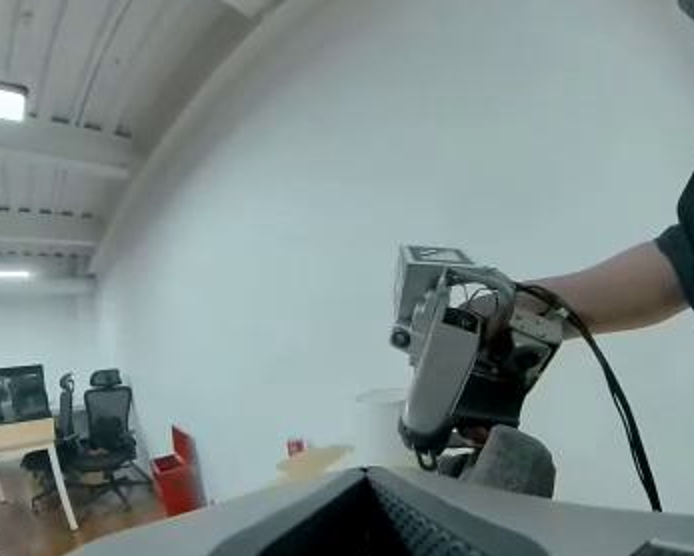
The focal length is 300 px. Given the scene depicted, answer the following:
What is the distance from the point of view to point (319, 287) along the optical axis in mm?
991

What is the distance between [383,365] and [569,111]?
2.600ft

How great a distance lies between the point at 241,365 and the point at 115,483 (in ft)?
7.99

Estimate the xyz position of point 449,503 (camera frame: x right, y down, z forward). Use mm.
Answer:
(28, 62, 67)

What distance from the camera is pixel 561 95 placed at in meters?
0.56

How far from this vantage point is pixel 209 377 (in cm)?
143.6

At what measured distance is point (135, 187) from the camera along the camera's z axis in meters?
2.22

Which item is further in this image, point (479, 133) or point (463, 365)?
point (479, 133)

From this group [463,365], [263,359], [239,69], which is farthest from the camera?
[239,69]

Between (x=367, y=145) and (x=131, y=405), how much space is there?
313.4 cm

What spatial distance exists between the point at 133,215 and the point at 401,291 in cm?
305.2

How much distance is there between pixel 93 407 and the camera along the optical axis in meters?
2.31

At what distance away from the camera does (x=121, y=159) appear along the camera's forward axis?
207.4 centimetres

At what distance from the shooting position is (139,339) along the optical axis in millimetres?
2223

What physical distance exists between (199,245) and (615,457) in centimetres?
184.9

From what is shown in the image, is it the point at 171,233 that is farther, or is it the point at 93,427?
the point at 93,427

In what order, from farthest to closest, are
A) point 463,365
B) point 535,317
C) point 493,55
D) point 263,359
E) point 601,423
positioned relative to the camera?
point 263,359
point 493,55
point 601,423
point 535,317
point 463,365

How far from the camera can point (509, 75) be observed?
0.63 meters

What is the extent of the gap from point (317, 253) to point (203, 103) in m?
1.33

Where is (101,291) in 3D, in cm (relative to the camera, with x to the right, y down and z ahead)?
(-311.6, 10.2, 326.8)

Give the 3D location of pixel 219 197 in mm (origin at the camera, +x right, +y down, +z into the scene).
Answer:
(-640, -412, 1454)

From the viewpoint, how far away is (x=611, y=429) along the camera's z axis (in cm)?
44.8

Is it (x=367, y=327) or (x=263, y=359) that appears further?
(x=263, y=359)
